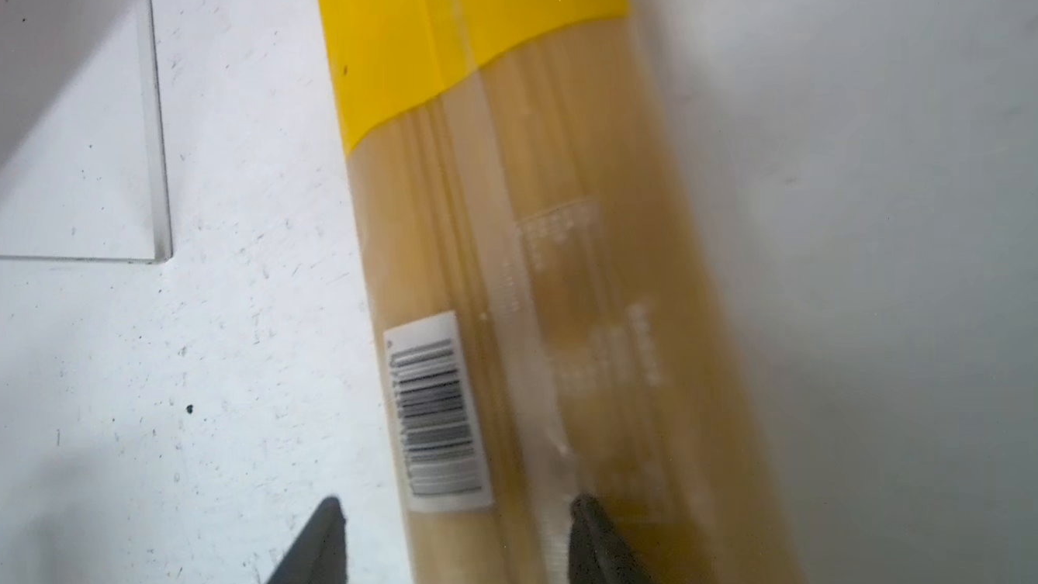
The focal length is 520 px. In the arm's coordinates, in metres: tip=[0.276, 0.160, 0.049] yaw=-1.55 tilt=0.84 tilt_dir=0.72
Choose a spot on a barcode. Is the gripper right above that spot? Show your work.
Barcode: pixel (444, 459)
Going straight down, the gripper lands at: (494, 498)
Error right in the picture ≈ -0.012 m
Error up in the picture ≈ 0.005 m
Picture right, in the arm's axes = (cos(yaw), sin(yaw)) = (cos(-1.55), sin(-1.55)) = (0.021, -1.000)
Picture up, in the arm's axes = (-sin(yaw), cos(yaw)) = (1.000, 0.021)
Move = error right · picture right + error up · picture up = -0.012 · (0.021, -1.000) + 0.005 · (1.000, 0.021) = (0.005, 0.012) m
Target = tip + move = (0.276, 0.160) + (0.005, 0.012) = (0.281, 0.172) m
Distance to move = √(0.005² + 0.012²) = 0.013 m
Lined up (within 0.02 m)? 0.013 < 0.02, so yes
